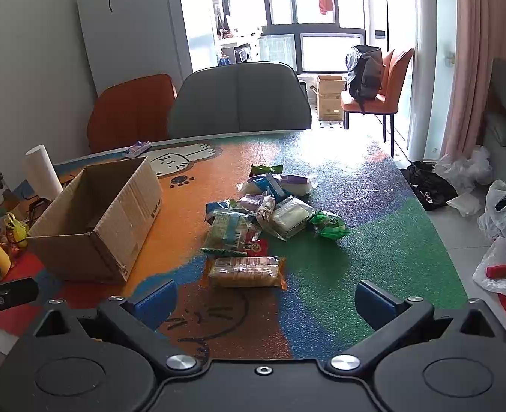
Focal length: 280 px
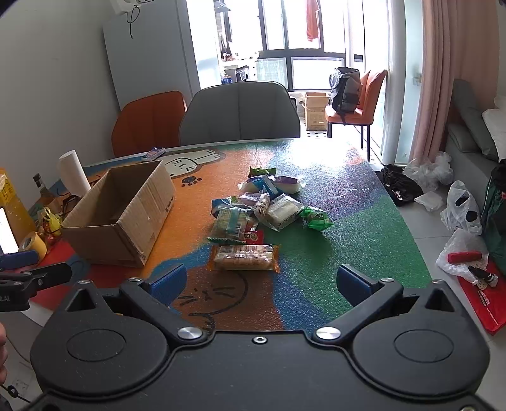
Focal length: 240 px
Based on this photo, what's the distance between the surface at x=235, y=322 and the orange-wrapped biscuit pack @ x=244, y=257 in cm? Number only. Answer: 9.1
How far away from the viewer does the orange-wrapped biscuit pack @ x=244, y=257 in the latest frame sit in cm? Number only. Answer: 32.7
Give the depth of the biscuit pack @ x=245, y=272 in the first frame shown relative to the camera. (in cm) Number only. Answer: 32.5
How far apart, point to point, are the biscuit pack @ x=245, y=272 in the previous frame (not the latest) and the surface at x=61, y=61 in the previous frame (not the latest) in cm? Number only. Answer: 125.5
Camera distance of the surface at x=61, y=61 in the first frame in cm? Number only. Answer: 90.2
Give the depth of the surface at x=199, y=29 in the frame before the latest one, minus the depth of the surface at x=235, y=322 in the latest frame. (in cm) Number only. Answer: 83.0
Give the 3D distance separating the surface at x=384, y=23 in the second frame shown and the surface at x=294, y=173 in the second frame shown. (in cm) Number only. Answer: 191.0
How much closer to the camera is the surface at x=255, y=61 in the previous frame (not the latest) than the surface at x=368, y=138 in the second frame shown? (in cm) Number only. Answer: 102.8
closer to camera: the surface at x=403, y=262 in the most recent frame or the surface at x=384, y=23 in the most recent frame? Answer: surface at x=403, y=262 in the most recent frame
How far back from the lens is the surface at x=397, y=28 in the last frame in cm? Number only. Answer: 116.8
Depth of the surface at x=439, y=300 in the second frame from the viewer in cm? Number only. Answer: 6.6
